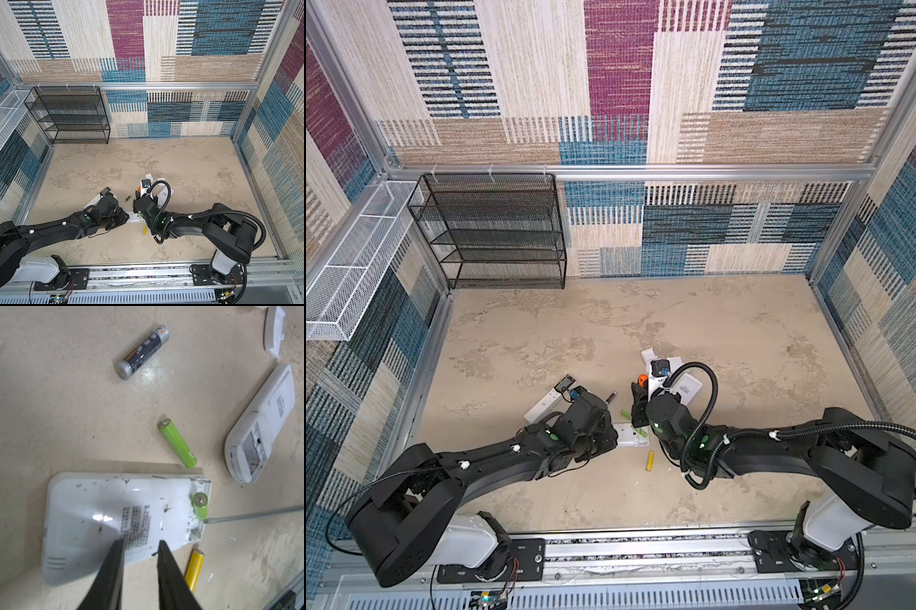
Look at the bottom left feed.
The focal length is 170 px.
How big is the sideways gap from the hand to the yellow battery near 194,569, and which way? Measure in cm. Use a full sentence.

The left/right gap between the gripper fingers and the yellow battery near 194,569 measures 5.2 centimeters right.

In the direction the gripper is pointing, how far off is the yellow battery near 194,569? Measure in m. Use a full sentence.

Measured along the approach axis, the fingertips are short of the yellow battery near 194,569 by 0.033 meters.

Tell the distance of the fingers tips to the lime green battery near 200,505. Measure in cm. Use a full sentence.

The separation between the fingertips and the lime green battery near 200,505 measures 5.7 centimeters.

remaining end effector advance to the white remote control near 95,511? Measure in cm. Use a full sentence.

Projected onto the approach axis, the distance from the fingertips to the white remote control near 95,511 comes to 0.6 centimeters.

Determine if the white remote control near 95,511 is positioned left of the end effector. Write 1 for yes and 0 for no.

1

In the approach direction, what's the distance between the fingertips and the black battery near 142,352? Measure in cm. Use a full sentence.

Projected onto the approach axis, the distance from the fingertips to the black battery near 142,352 comes to 5.3 centimeters.

